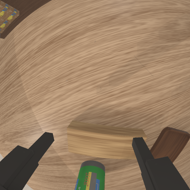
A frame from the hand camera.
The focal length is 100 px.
Straight-line distance, gripper fingertips to the block at x=102, y=140? No need to be exact.
3 cm

Straight-line distance, gripper fingertips to the tray at x=170, y=143? No need to be exact.
17 cm

